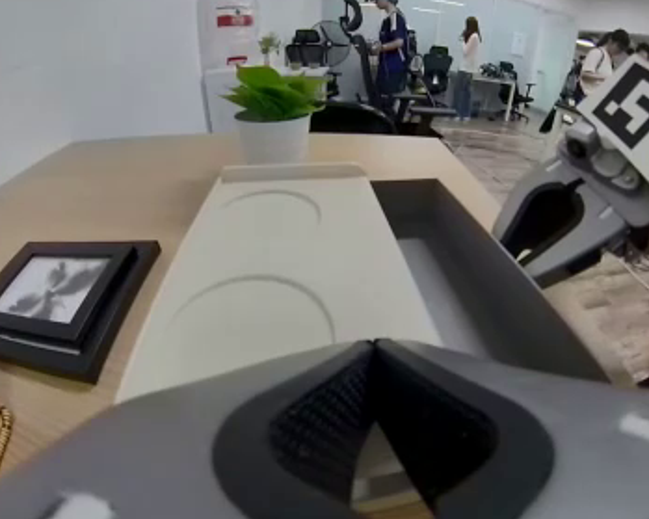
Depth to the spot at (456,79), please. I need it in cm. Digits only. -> 337
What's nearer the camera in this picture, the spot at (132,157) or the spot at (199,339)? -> spot at (199,339)
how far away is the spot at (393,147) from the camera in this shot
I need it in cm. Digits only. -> 52
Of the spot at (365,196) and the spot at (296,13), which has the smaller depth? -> spot at (365,196)
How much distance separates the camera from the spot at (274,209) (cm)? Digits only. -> 21
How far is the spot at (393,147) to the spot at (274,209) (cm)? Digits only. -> 40
